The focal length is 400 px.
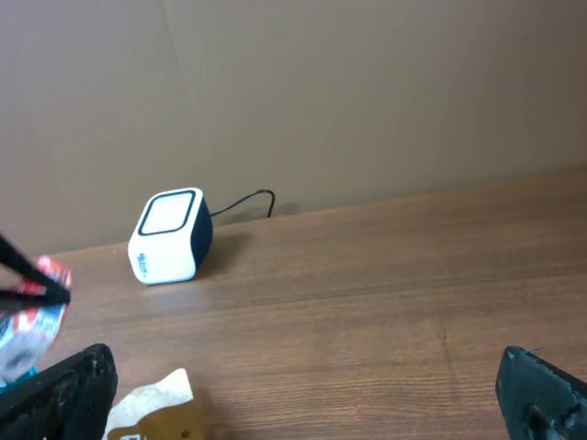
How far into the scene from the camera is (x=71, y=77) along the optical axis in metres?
0.592

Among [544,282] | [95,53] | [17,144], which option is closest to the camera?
[544,282]

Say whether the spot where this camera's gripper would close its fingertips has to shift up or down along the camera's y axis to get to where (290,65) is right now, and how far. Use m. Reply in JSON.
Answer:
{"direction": "up", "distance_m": 0.251}

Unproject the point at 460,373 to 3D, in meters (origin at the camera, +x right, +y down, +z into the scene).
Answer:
(0.130, 0.119, 0.302)

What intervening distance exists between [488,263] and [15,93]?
0.702m

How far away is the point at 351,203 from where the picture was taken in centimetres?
63.5

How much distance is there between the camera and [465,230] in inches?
19.03

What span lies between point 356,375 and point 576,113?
0.495 metres

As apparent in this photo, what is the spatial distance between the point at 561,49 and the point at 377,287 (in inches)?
16.12

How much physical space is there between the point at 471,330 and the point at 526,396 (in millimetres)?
285

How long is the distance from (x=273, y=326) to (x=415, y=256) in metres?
0.184

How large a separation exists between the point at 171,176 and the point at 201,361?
0.351m

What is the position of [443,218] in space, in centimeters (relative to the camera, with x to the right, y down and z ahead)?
(20.1, -0.2, 52.3)

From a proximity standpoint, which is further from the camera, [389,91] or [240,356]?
[389,91]

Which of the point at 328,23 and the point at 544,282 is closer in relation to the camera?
the point at 544,282

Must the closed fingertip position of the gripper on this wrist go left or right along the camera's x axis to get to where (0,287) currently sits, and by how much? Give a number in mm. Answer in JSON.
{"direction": "left", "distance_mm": 187}

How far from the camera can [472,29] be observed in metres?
0.510

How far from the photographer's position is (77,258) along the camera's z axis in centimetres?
68.0

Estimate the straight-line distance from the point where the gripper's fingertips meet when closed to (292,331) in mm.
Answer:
305

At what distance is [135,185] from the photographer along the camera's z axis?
65.9 centimetres

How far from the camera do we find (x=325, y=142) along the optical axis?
596mm

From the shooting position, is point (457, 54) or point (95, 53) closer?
point (457, 54)

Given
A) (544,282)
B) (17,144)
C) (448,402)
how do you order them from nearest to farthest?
(448,402), (544,282), (17,144)

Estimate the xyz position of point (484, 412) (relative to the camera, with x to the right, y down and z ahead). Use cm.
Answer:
(13.3, 13.4, 26.9)

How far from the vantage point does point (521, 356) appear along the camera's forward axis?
0.277 ft

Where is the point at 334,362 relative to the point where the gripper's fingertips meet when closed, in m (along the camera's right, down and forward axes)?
(0.033, 0.089, 0.247)

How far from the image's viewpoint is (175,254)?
1.674 feet
